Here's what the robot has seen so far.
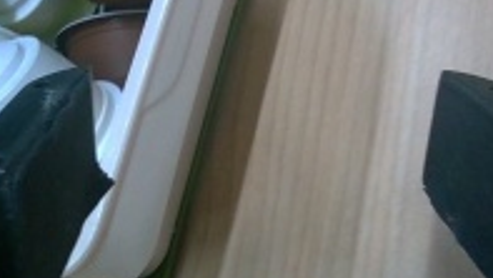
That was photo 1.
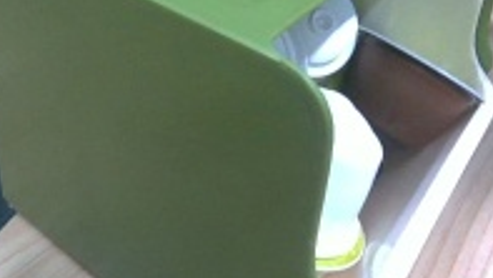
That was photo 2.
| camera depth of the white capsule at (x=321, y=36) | 7 inches |
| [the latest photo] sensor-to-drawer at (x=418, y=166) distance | 8 inches |
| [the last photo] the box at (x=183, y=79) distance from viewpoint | 4 inches |
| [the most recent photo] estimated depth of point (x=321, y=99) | 4 inches |
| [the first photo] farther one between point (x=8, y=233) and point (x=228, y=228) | Point (x=228, y=228) |
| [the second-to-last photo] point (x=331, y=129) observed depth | 7 inches |
